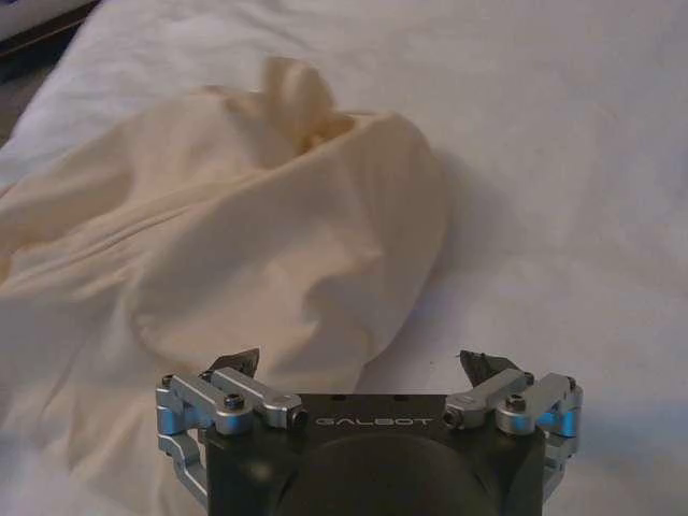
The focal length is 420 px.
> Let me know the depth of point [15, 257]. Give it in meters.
0.313 m
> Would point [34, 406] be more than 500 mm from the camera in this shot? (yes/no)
No
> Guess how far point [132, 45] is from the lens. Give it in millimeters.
697 mm
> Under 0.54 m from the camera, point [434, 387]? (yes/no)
Yes
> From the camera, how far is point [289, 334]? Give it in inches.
9.0 in
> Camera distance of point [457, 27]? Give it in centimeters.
43.9 cm
